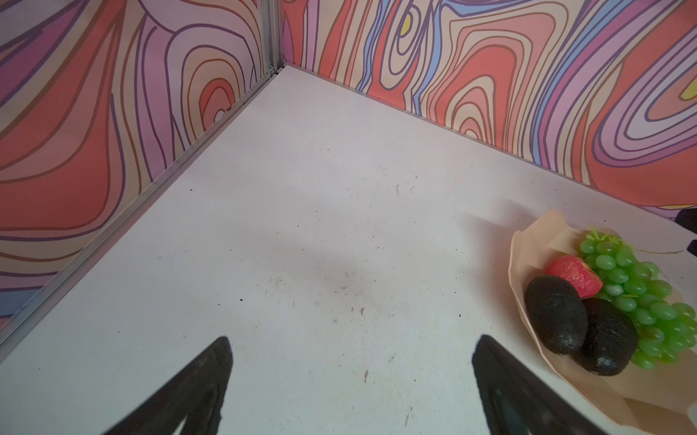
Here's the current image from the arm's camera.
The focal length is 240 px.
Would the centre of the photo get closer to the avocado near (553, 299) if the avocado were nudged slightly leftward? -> yes
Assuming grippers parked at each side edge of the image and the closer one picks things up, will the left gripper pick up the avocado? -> no
